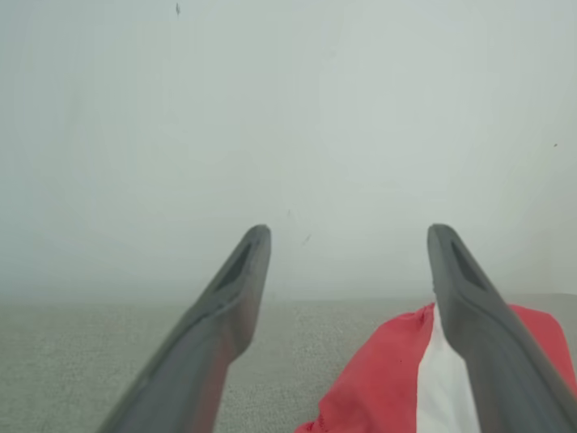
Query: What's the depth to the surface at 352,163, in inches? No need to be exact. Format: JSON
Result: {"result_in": 21}
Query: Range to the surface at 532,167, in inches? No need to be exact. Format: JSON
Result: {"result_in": 24}
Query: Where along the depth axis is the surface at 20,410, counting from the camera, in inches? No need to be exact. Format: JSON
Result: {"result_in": 10}
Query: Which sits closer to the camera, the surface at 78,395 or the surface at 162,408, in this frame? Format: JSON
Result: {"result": "surface at 162,408"}
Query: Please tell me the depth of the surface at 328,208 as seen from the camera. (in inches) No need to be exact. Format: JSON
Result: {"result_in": 21}
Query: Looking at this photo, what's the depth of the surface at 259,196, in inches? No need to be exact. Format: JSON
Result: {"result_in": 20}
